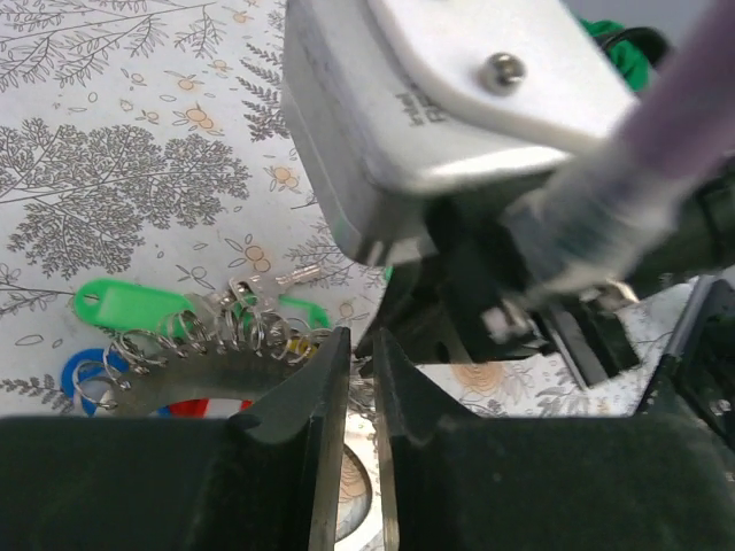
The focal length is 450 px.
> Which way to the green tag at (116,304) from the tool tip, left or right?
left
